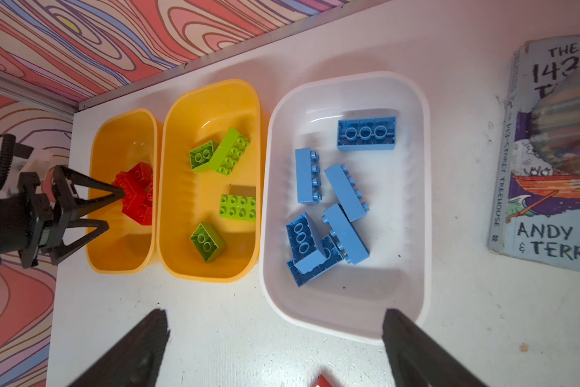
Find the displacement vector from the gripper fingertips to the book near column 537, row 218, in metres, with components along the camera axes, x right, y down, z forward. 0.237, -0.026, 0.114
